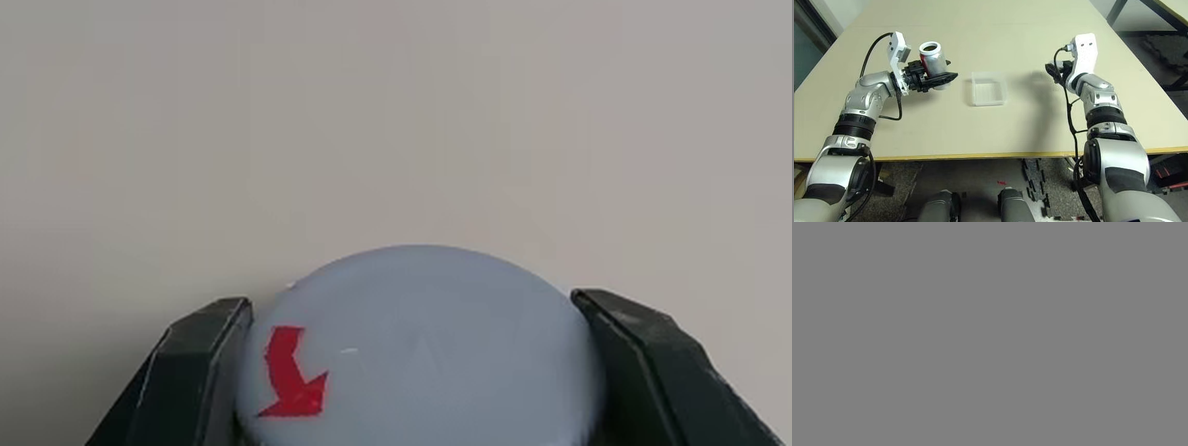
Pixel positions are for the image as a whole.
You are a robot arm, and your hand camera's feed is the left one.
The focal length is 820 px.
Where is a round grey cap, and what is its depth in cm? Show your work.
Pixel: (420, 382)
Edge pixels: (236, 395), (602, 395)
Apparent size = 602 − 236 = 366 px
Physical size ≈ 4.7 cm
Distance from the camera = focal length × physical size / apparent size = 820 × 4.7 / 366 = 10.5 cm
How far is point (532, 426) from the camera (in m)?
0.098
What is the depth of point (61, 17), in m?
0.235
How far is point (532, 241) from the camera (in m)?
0.198
